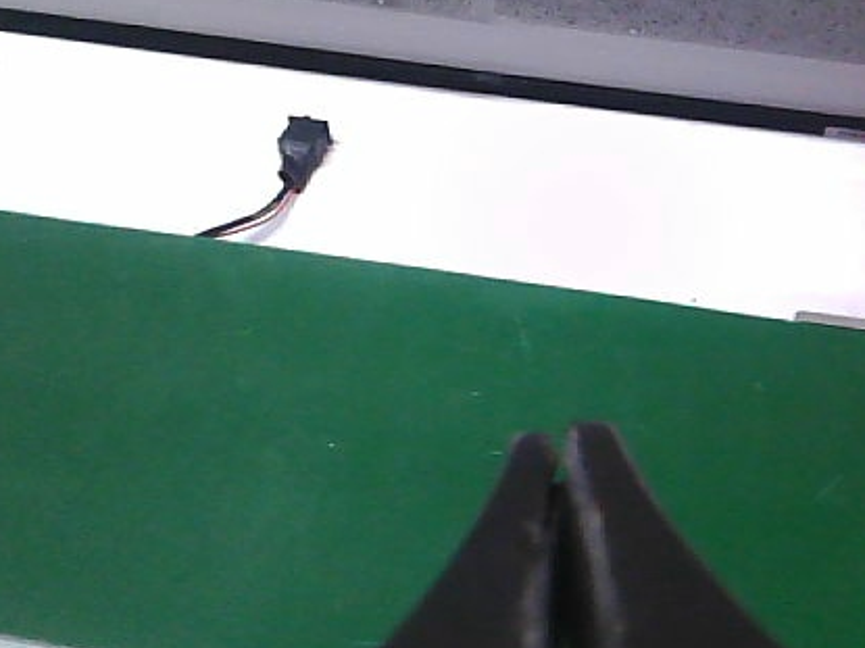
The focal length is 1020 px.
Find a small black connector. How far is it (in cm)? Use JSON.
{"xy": [303, 144], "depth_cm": 49.6}
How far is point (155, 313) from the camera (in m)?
0.355
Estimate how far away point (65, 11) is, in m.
0.563
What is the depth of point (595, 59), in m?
0.520
